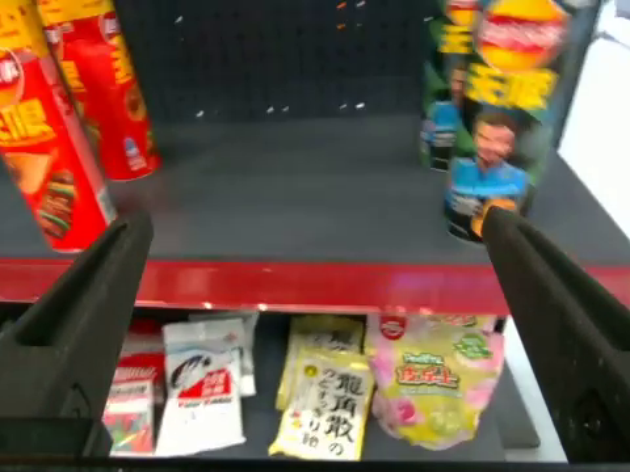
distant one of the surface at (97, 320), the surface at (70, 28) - the surface at (70, 28)
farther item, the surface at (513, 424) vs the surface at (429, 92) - the surface at (513, 424)
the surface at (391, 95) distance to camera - 57.2 cm
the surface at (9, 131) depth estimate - 28.9 cm
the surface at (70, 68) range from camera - 39.6 cm
